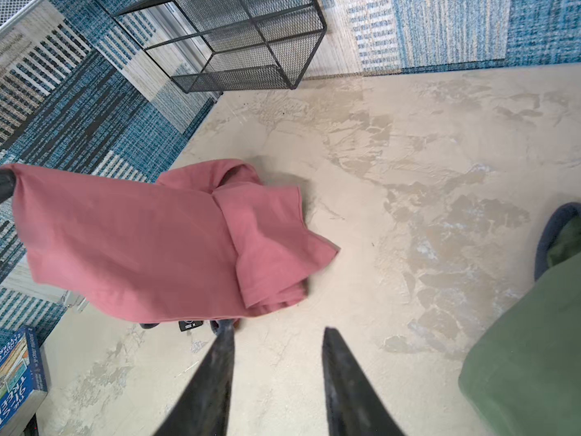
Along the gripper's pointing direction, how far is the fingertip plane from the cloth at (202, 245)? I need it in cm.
19.1
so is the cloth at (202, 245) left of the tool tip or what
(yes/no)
Yes.
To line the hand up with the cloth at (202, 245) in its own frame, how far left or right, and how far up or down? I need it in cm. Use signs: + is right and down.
-8.3, 10.5
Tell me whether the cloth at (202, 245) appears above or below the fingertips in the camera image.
Above.
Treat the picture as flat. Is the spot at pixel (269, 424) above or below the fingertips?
Below.
